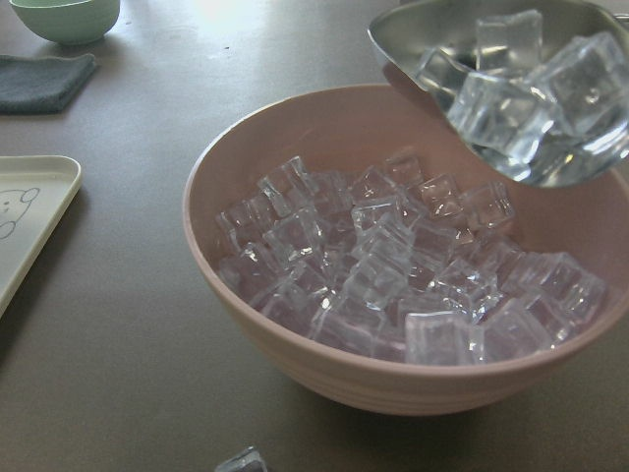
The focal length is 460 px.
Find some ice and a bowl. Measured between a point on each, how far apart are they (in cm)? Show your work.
Ice: pixel (250, 454), depth ≈ 21.5 cm
Bowl: pixel (346, 128), depth ≈ 28.6 cm
Gap across the image ≈ 17.8 cm
Depth gap = 28.6 - 21.5 = 7.1 cm
Distance = √(gap across the image² + depth gap²) = √(17.8² + 7.1²) = 19.2 cm
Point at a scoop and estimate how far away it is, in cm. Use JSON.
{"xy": [416, 27], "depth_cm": 22.8}
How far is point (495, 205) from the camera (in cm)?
26.2
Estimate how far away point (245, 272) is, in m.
0.218
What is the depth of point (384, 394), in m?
0.151
